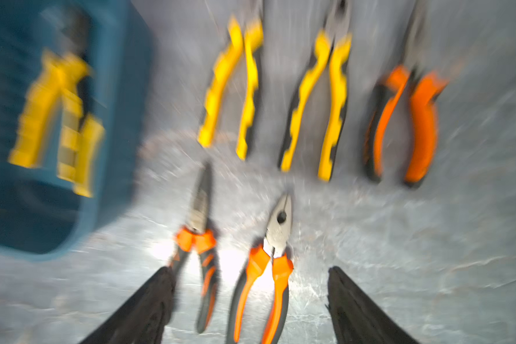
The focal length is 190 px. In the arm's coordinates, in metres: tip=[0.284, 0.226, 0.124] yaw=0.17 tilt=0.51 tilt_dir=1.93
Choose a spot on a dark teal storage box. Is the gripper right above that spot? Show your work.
Dark teal storage box: pixel (29, 217)
Going straight down, the gripper lands at: (259, 224)
Error right in the image ≈ -0.244 m
Error up in the image ≈ 0.004 m
Image right, in the arm's axes = (cos(yaw), sin(yaw)) = (cos(0.17), sin(0.17)) = (0.986, 0.169)
Image up, in the arm's axes = (-sin(yaw), cos(yaw)) = (-0.169, 0.986)
Move = error right × image right + error up × image up = -0.244 × (0.986, 0.169) + 0.004 × (-0.169, 0.986) = (-0.241, -0.037) m
Target = tip + move = (0.284, 0.226) + (-0.241, -0.037) = (0.043, 0.189) m
Length of the move = √((-0.241)² + (-0.037)²) = 0.244 m
Lined up (within 0.02 m)? 0.244 ≥ 0.02, so no
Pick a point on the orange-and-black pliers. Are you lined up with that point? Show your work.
Orange-and-black pliers: pixel (428, 84)
Going straight down, the gripper lands at: (259, 224)
Error right in the image ≈ 0.150 m
Error up in the image ≈ 0.124 m
Image right, in the arm's axes = (cos(yaw), sin(yaw)) = (cos(0.17), sin(0.17)) = (0.986, 0.169)
Image up, in the arm's axes = (-sin(yaw), cos(yaw)) = (-0.169, 0.986)
Move = error right × image right + error up × image up = 0.150 × (0.986, 0.169) + 0.124 × (-0.169, 0.986) = (0.127, 0.148) m
Target = tip + move = (0.284, 0.226) + (0.127, 0.148) = (0.411, 0.374) m
Length of the move = √(0.127² + 0.148²) = 0.195 m
Lined up (within 0.02 m)? 0.195 ≥ 0.02, so no
